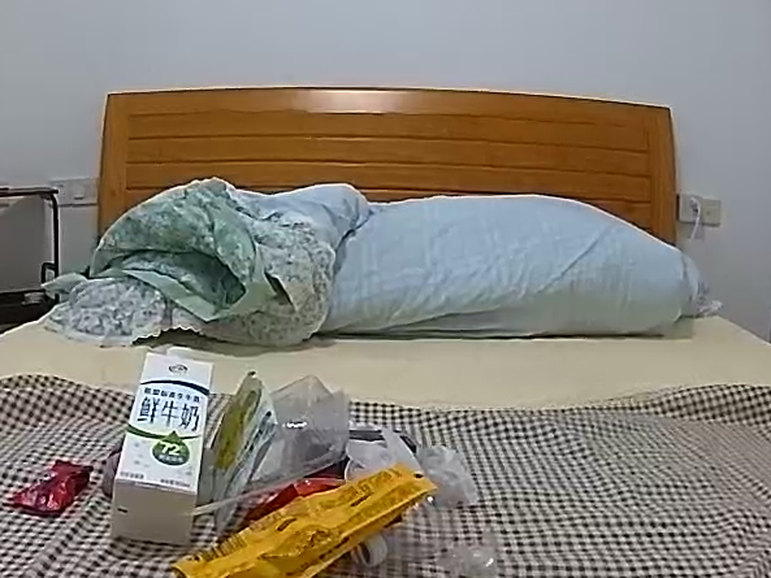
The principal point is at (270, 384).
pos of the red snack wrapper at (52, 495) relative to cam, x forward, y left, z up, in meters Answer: [0.774, 0.214, -0.119]
